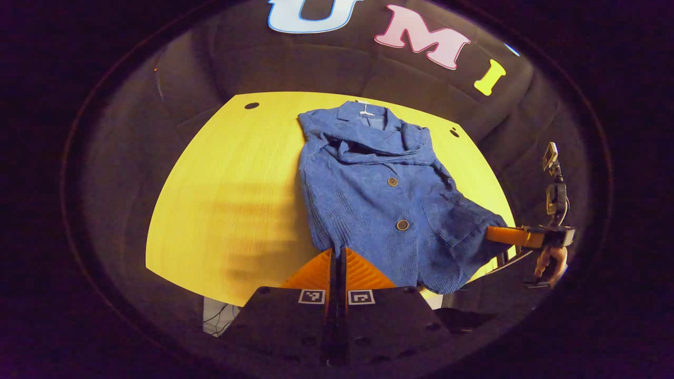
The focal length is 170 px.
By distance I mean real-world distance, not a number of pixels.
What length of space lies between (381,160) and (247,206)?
0.305 metres

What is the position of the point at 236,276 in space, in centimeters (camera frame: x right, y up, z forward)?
(-17.1, -16.0, 21.5)

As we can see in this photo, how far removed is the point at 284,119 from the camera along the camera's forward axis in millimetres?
450

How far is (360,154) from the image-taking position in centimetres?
36.7

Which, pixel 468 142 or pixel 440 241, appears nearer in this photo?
pixel 440 241

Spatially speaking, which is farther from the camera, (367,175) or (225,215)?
(367,175)

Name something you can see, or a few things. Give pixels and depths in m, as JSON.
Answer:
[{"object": "blue garment", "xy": [379, 200], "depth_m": 0.313}]

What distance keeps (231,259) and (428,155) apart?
1.752 feet

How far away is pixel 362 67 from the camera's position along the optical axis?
477 millimetres

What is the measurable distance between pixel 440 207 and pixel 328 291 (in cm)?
34.2

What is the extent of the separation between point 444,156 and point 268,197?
1.743 ft

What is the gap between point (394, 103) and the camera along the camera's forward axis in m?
0.633

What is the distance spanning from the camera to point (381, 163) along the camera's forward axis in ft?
1.221

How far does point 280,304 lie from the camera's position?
6.3 centimetres

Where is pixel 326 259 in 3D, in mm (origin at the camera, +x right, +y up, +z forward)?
(-8, -61, 125)

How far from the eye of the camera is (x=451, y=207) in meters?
0.318

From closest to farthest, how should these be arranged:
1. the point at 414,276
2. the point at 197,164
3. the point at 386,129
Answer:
the point at 414,276
the point at 197,164
the point at 386,129

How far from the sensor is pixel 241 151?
0.363m
